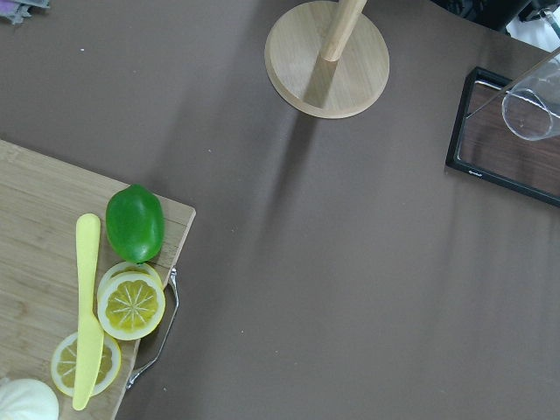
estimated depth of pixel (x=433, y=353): 426mm.
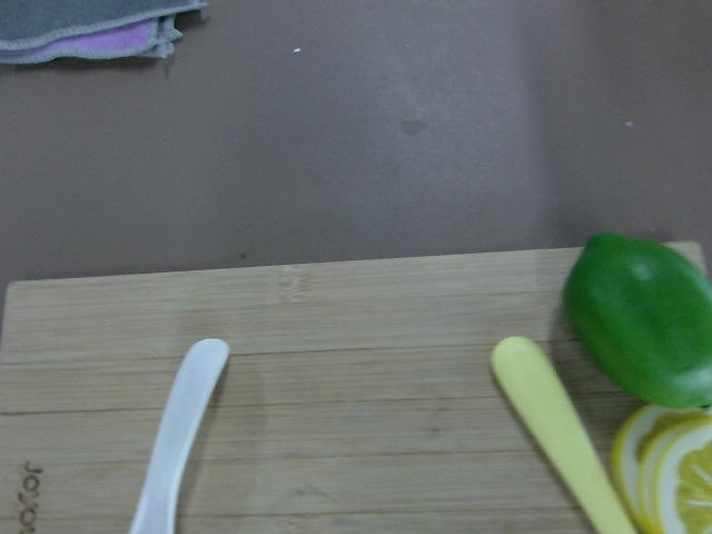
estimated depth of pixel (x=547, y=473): 213mm.
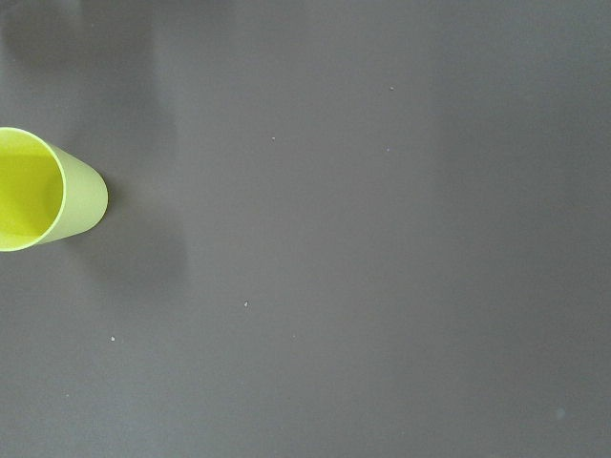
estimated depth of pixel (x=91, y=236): 348mm.
